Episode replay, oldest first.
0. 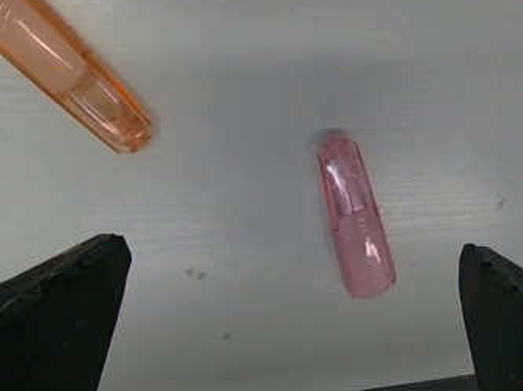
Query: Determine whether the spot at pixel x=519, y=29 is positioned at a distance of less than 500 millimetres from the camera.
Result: yes
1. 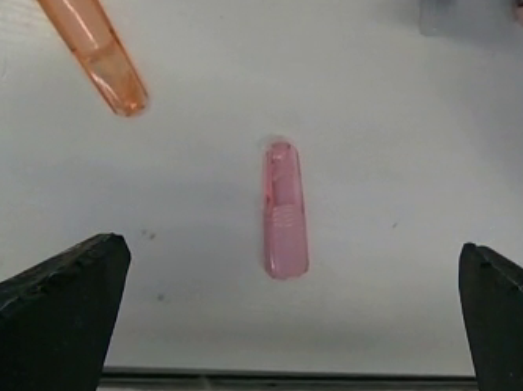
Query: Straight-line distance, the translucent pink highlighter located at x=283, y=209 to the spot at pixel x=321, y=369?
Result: 124 millimetres
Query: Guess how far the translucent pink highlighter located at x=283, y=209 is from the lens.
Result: 380 millimetres
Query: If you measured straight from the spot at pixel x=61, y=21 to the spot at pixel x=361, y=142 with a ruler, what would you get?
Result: 191 millimetres
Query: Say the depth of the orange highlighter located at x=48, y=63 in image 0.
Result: 253 millimetres
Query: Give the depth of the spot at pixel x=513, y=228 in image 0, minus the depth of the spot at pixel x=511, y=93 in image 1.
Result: -95 millimetres
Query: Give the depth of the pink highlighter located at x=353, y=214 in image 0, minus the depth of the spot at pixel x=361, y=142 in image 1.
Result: -98 millimetres
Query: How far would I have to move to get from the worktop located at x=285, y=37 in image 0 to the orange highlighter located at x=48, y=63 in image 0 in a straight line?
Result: 100 millimetres
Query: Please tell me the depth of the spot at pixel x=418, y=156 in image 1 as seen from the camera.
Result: 412 millimetres
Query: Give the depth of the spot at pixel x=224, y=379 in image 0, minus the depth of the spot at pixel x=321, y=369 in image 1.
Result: -93 millimetres
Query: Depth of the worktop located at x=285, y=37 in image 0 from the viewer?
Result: 275 millimetres
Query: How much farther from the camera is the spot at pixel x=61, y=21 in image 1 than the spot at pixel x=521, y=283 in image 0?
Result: 211 millimetres
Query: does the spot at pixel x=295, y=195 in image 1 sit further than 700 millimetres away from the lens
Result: no
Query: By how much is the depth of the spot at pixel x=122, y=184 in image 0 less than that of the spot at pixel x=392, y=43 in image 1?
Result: 101 millimetres
